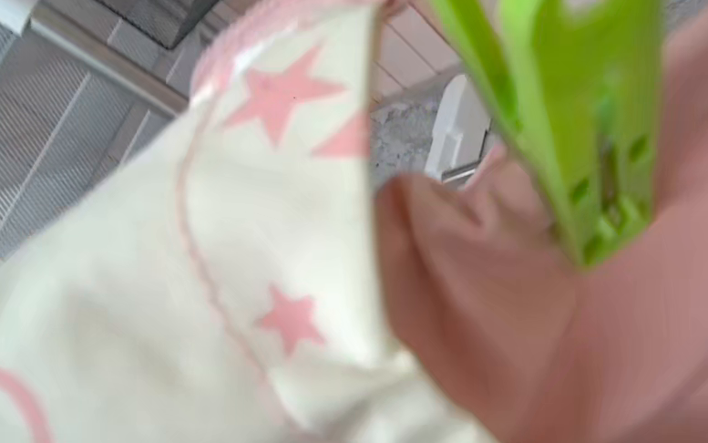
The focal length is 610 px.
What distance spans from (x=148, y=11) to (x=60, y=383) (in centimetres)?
73.6

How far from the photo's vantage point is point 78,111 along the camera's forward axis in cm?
71.7

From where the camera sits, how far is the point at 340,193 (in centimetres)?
7.2

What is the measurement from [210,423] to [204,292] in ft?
0.050

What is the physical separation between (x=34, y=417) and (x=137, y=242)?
0.074ft

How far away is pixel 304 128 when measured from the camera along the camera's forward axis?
2.93 inches

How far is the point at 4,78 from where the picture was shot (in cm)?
68.1

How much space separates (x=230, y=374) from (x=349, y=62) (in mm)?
38

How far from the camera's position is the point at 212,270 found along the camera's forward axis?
3.02 inches

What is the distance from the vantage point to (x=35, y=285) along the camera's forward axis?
3.13 inches

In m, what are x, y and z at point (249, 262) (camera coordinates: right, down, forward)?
(-0.012, 0.005, 0.075)

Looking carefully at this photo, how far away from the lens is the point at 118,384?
0.077 metres

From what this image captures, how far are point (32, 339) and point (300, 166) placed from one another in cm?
3.7

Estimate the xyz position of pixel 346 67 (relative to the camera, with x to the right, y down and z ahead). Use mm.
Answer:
(0, -17, 73)

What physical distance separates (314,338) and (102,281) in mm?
27

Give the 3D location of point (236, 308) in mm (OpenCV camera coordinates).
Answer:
(-14, 10, 76)

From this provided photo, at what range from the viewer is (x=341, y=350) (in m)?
0.073

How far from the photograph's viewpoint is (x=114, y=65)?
1.404ft
